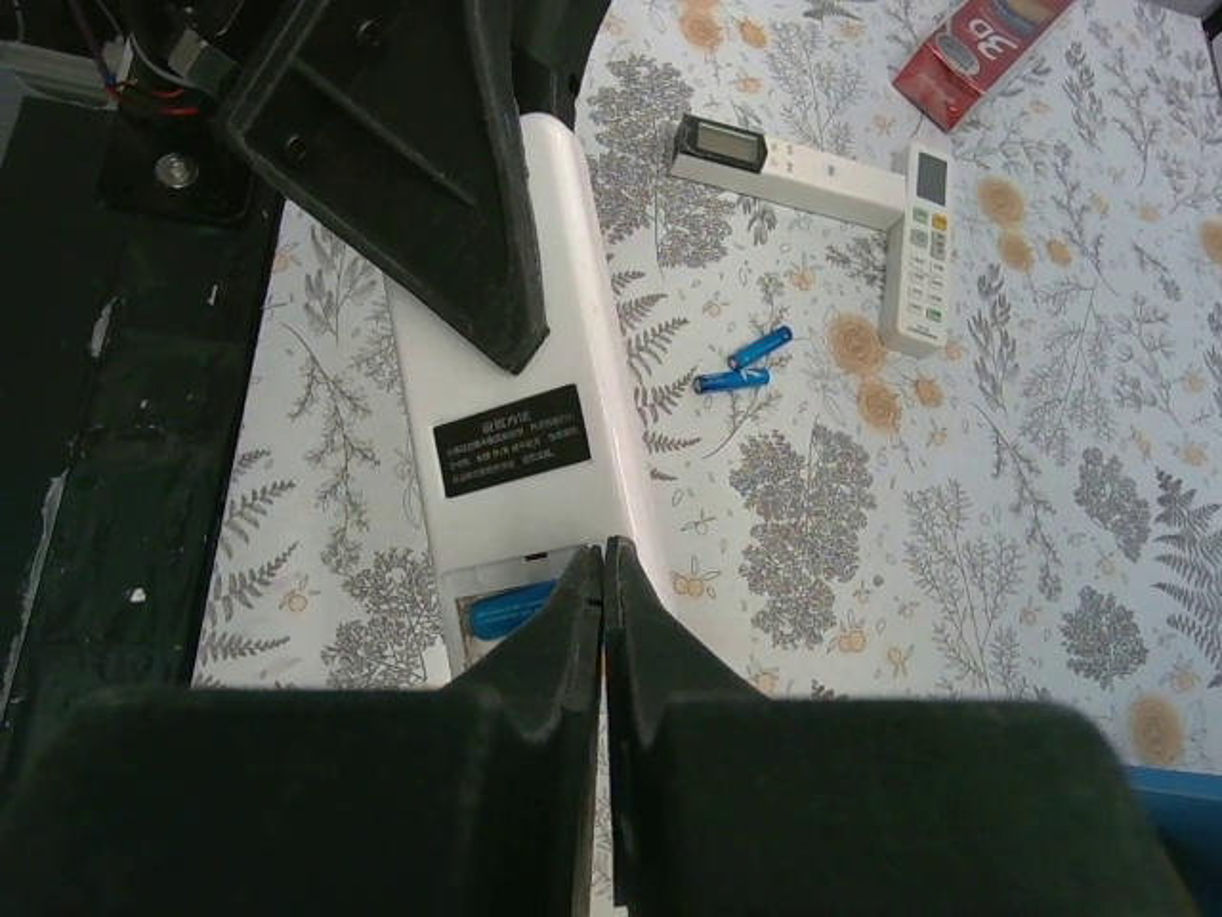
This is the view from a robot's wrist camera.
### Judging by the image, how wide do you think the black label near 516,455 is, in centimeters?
It's about 1.7 centimetres across.

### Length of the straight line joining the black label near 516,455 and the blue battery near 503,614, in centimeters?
3.4 centimetres

